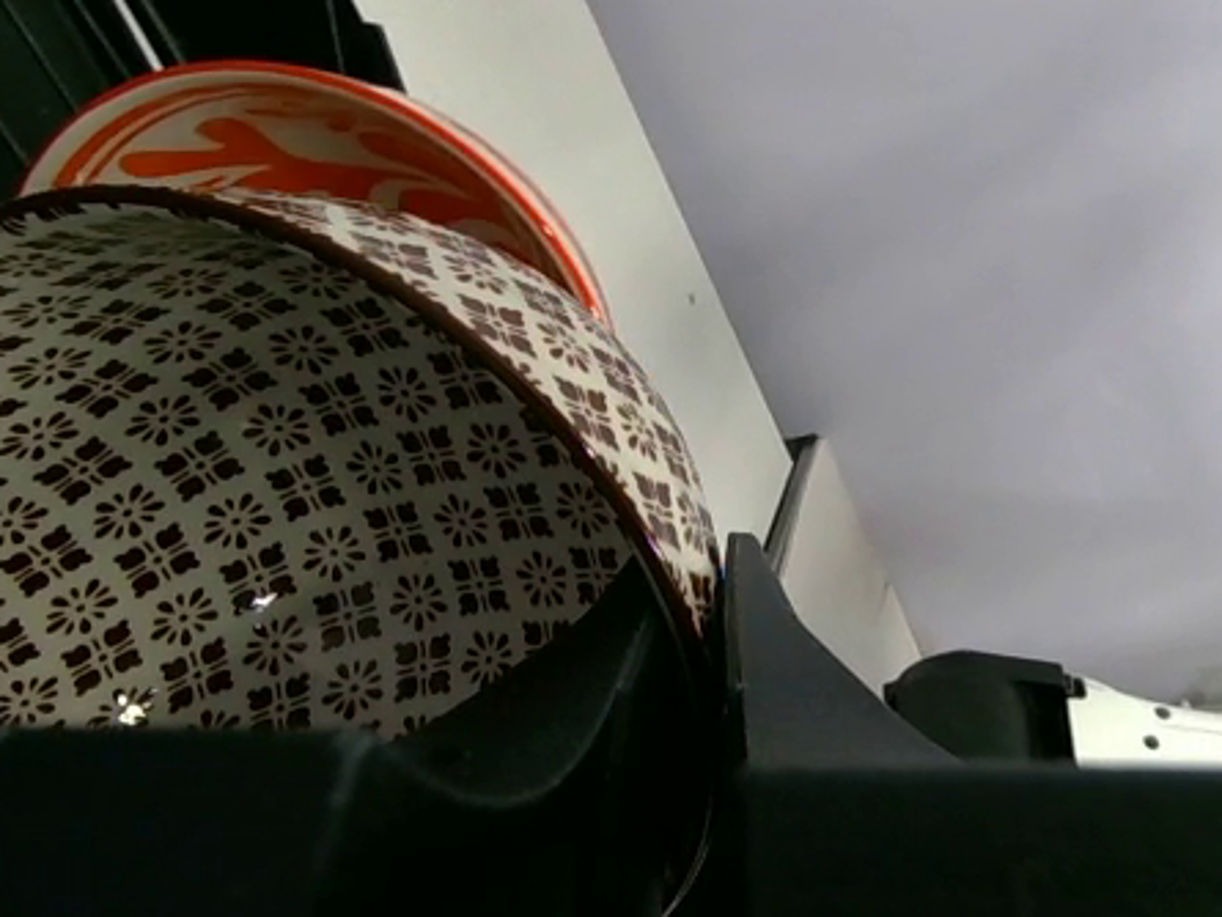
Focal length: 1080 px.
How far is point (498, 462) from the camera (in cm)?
16.7
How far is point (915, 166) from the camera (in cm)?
64.4
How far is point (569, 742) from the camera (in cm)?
7.6
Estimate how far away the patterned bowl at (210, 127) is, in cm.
17.2
